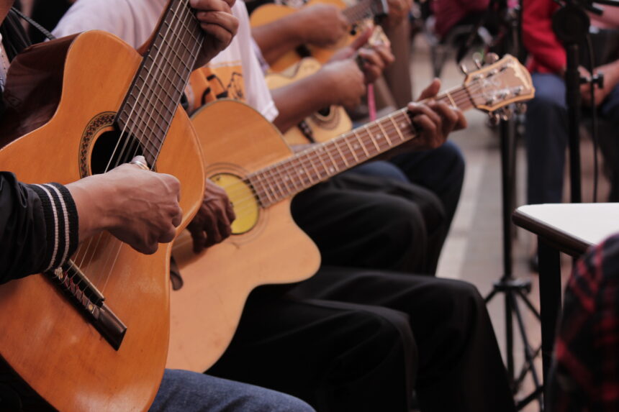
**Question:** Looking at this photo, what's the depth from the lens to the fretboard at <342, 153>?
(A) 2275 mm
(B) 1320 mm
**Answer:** (A) 2275 mm

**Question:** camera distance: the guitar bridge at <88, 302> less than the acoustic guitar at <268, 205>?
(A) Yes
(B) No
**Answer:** (A) Yes

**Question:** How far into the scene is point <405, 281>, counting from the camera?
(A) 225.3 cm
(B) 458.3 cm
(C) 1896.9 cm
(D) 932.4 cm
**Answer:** (A) 225.3 cm

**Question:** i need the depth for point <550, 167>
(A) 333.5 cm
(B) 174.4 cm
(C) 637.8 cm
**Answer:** (A) 333.5 cm

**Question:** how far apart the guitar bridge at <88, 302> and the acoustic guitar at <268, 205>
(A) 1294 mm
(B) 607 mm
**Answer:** (B) 607 mm

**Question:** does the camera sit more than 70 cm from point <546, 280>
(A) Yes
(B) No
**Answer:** (A) Yes

